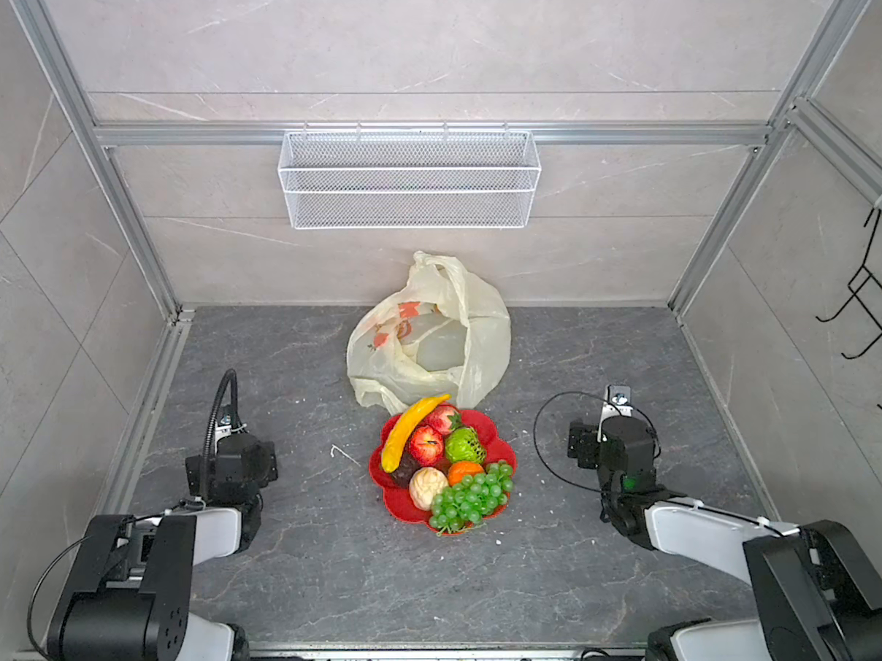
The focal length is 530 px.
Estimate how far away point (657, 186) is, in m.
1.030
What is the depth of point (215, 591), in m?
0.840
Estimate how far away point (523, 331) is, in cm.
118.8
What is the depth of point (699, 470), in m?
0.972
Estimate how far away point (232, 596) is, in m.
0.834
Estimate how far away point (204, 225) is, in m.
1.092
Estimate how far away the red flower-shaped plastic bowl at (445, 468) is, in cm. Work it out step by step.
True size ≈ 23.7 cm
Endpoints: (378, 443), (512, 492)
Apparent size = √((512 - 378)² + (492 - 443)²) = 143 px
Distance from the camera = focal length · true size / apparent size = 530 · 23.7 / 143 = 87.8 cm
